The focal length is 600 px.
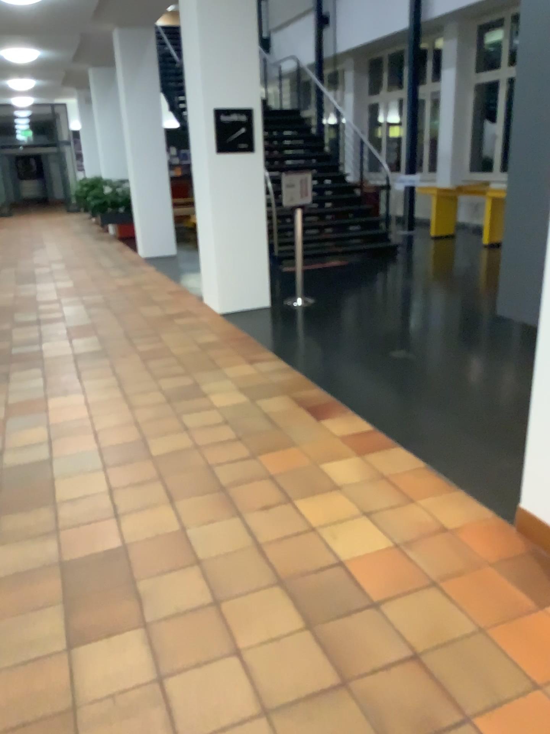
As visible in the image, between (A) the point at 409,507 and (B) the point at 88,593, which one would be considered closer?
(B) the point at 88,593

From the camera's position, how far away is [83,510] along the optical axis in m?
2.75

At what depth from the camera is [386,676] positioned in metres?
1.79

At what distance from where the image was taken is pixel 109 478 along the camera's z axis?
9.94 ft

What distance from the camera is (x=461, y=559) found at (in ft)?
7.50

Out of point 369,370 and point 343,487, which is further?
point 369,370

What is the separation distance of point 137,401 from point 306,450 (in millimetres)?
1344

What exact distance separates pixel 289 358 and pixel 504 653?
309 centimetres

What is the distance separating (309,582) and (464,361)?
2.70 meters

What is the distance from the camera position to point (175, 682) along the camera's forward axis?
1808 mm

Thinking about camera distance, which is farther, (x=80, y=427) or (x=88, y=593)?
(x=80, y=427)

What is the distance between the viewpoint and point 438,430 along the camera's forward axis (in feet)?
11.1

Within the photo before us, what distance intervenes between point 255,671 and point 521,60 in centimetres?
223

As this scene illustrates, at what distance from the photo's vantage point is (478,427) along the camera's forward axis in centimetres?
339

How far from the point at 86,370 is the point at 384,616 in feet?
10.7

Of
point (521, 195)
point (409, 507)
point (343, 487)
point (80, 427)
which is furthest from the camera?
point (80, 427)

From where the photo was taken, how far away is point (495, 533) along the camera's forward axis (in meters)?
2.43

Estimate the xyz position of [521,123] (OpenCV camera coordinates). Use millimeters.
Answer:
(883, -840, 2133)

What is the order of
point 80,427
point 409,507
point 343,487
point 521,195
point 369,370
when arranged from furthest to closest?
point 369,370
point 80,427
point 343,487
point 409,507
point 521,195

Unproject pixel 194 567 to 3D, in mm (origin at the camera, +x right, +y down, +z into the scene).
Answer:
(-307, 811, 2324)

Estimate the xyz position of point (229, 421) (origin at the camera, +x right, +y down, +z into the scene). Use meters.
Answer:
(-0.27, 0.38, 3.64)

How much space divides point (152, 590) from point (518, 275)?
1.81 metres

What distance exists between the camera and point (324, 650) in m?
1.89
